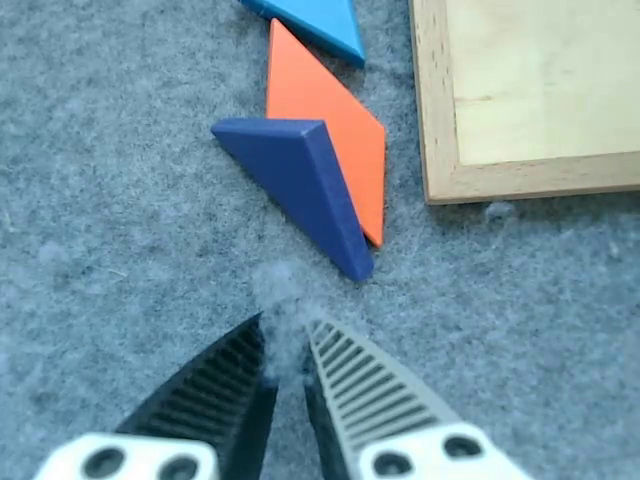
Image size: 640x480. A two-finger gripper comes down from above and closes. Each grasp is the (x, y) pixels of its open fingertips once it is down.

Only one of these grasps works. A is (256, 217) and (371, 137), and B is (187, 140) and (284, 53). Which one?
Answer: A

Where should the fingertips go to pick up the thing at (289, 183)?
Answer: [[256, 211], [354, 118]]

